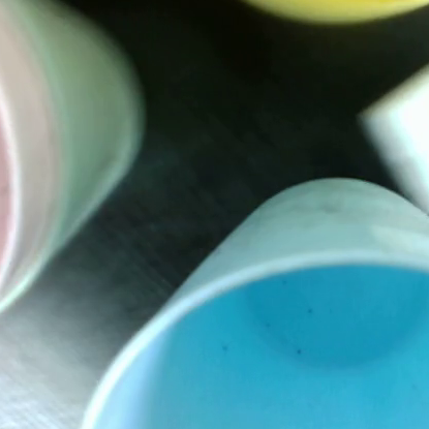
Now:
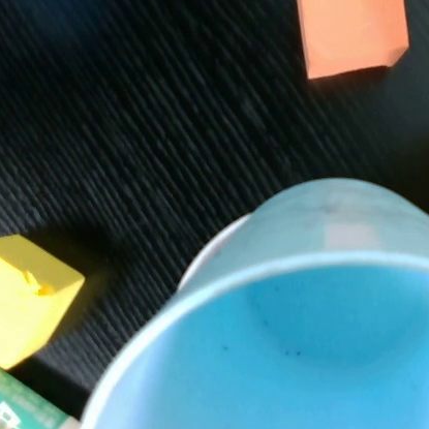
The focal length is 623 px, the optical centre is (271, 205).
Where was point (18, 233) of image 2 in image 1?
out of view
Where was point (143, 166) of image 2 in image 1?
out of view
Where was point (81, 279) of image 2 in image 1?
out of view
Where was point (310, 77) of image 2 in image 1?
out of view
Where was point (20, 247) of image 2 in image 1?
out of view
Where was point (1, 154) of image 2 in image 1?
out of view
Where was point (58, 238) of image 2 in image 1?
out of view
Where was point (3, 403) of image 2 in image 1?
out of view
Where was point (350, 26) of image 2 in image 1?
out of view
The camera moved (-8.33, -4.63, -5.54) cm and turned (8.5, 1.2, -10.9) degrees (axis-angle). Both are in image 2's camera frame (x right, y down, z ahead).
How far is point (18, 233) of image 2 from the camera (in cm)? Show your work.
Same point in image 1: out of view, so can't triangulate
Depth ≈ 26.4 cm
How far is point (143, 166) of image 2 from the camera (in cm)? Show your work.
Same point in image 1: out of view, so can't triangulate
Depth ≈ 26.1 cm
